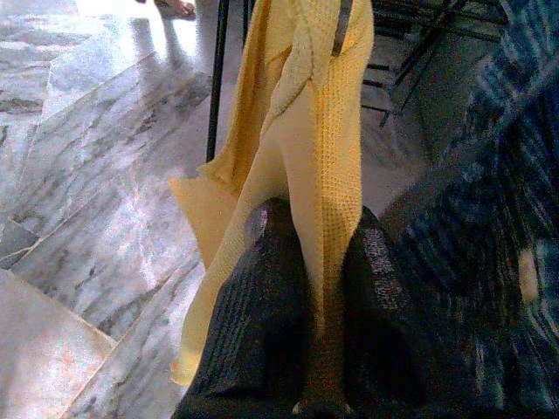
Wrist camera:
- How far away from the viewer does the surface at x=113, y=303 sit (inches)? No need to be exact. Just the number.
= 29
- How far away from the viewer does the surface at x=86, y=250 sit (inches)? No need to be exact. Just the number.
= 31
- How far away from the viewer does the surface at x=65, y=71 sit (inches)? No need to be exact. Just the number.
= 43
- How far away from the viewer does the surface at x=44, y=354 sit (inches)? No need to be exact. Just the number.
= 26
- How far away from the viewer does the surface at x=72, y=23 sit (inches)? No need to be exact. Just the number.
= 49
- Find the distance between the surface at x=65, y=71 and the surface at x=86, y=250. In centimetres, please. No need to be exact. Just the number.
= 66
